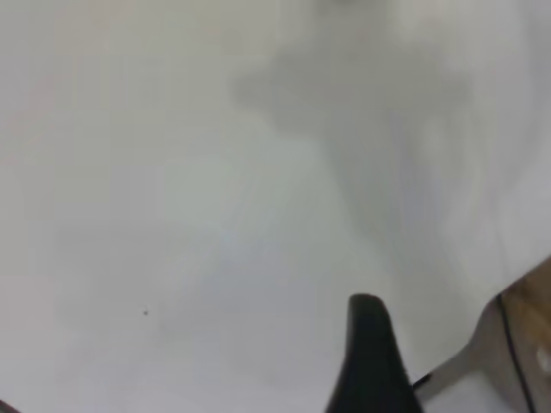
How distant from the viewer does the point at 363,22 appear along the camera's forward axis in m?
0.38

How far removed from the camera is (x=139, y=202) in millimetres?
463

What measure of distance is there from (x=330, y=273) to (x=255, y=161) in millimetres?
122

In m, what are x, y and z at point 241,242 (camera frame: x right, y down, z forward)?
(-0.035, 0.026, 0.468)

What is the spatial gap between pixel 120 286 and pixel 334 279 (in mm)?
203

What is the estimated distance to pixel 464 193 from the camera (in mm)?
426

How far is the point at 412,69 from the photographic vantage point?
390mm

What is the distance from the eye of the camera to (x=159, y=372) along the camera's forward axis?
54.0 cm

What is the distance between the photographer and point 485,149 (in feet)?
1.34

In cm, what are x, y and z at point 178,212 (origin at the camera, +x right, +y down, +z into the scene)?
(-9.0, -0.1, 46.3)

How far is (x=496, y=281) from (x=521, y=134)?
130 millimetres

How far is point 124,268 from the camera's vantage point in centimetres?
49.4

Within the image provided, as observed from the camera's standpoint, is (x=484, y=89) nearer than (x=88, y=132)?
Yes

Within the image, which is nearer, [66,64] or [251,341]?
[66,64]

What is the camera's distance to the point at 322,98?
1.334 feet

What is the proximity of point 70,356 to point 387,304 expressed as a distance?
32.7cm

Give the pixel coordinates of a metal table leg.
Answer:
(482, 349)

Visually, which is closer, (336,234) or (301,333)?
(336,234)
